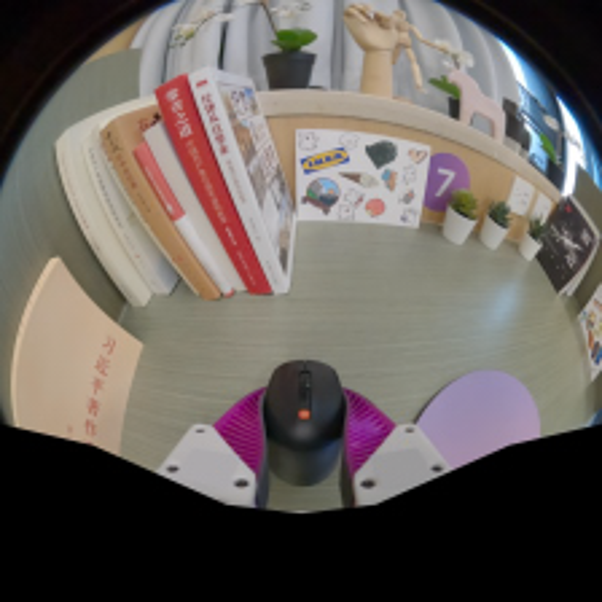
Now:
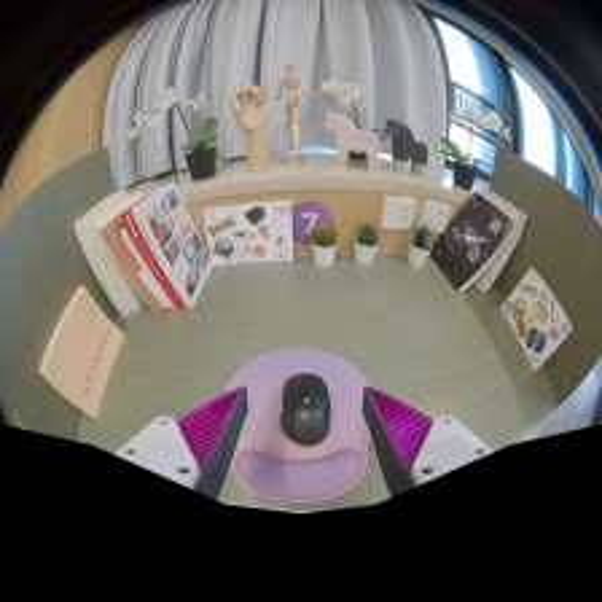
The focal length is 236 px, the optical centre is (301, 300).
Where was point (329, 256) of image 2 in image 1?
[465, 231]
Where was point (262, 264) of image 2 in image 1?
[375, 227]
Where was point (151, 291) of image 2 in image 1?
[202, 260]
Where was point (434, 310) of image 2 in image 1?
[552, 315]
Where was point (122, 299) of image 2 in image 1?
[135, 274]
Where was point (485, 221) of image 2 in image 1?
[578, 229]
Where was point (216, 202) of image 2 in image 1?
[321, 122]
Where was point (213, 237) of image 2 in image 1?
[308, 176]
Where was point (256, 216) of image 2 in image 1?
[383, 155]
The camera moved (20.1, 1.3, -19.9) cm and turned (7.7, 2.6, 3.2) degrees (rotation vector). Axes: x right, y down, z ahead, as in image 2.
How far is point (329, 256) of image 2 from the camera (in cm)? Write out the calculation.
Match in image 1: (465, 231)
Lens distortion: too large to triangulate
Estimated depth ≈ 54.3 cm
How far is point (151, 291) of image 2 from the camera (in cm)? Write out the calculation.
Match in image 1: (202, 260)
Lens distortion: too large to triangulate
Estimated depth ≈ 42.2 cm
